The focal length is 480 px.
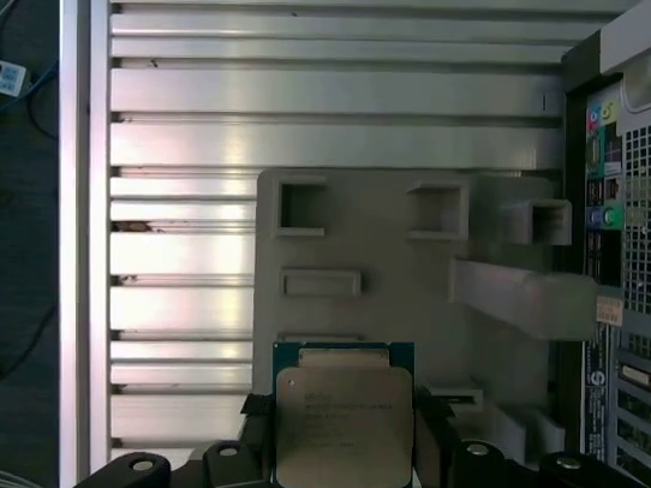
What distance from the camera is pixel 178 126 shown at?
340 mm

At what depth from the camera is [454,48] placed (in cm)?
34.9

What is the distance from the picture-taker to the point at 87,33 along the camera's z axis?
0.34m

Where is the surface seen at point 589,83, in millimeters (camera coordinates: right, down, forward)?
(176, -107, 315)

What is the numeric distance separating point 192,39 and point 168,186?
0.11 metres

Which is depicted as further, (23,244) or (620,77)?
(23,244)

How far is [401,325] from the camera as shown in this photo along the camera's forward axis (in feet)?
1.14

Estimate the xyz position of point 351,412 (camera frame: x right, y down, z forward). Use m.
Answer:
(0.008, 0.050, 0.143)

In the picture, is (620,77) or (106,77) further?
(106,77)

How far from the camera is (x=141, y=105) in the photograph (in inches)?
13.33

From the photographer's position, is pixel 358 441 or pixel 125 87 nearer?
pixel 358 441

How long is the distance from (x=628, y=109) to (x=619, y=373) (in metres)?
0.17

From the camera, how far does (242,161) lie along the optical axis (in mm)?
343

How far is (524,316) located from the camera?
0.22 m

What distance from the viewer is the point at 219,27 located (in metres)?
0.34

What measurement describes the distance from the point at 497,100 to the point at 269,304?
22.6cm

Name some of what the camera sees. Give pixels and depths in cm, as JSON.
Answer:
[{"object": "cpu", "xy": [345, 418], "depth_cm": 14.3}]

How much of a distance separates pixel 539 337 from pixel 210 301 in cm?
22.3
